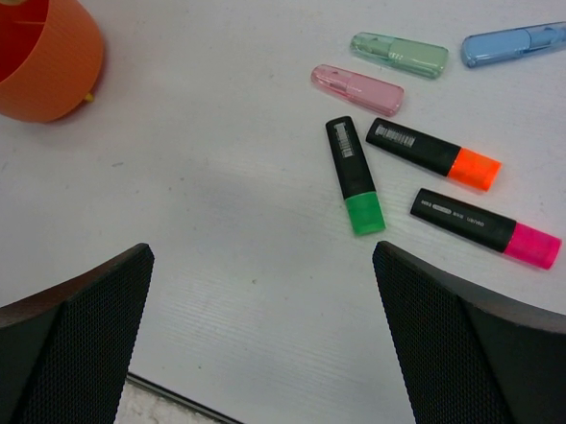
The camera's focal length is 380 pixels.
Input: Looking at the image, is the pink bar near <534, 247> situated on the gripper's left or right?
Output: right
Input: remaining gripper advance to the pink bar near <534, 247>? Report lengths in cm.
Output: 6.6
